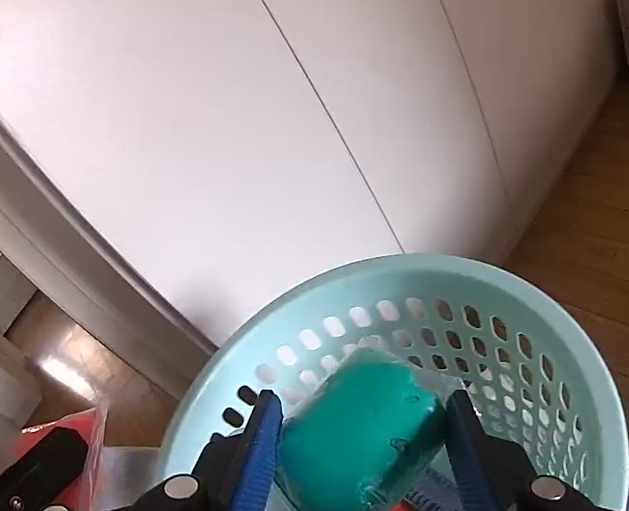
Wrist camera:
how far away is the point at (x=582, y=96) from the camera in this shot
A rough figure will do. About 1.19 meters
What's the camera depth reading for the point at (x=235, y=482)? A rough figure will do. About 0.08 meters
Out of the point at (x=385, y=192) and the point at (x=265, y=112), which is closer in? The point at (x=265, y=112)
